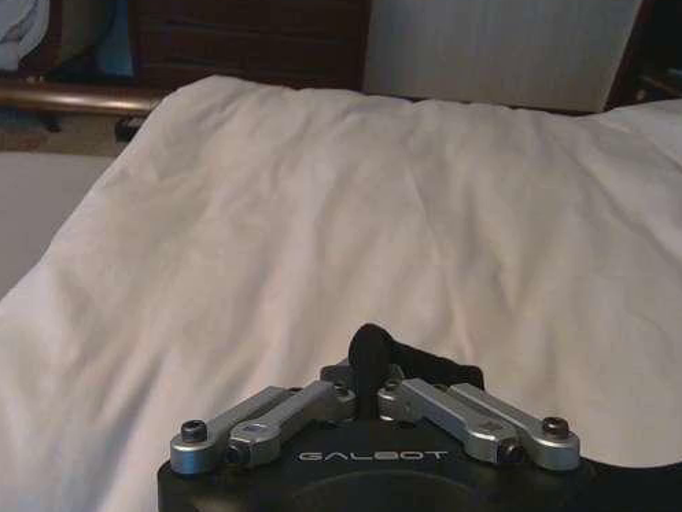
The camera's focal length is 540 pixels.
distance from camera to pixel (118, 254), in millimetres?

~606mm

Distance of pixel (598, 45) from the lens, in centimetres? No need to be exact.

~315cm

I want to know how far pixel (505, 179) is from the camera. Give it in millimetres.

~928mm

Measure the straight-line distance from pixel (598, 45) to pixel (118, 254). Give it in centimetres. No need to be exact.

~332cm

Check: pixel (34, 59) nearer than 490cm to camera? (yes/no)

yes

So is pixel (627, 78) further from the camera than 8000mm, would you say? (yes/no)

no

